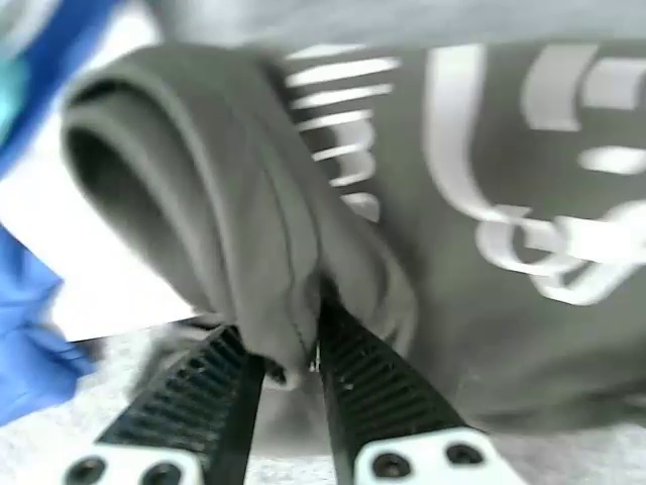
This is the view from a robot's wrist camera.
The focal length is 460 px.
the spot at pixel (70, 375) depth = 0.157 metres.
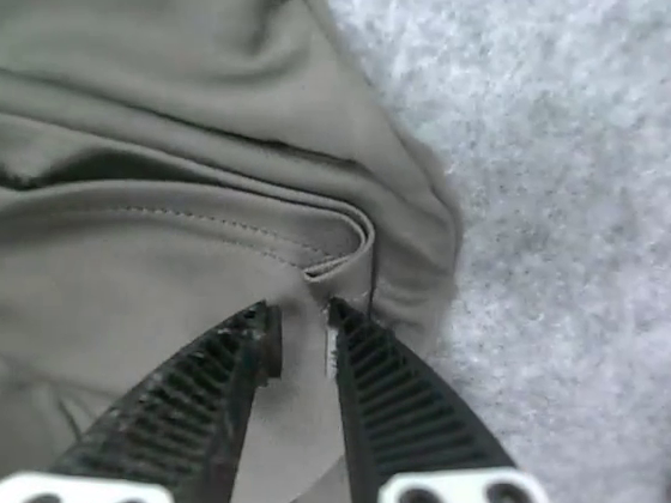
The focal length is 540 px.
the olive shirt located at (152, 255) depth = 0.127 metres.
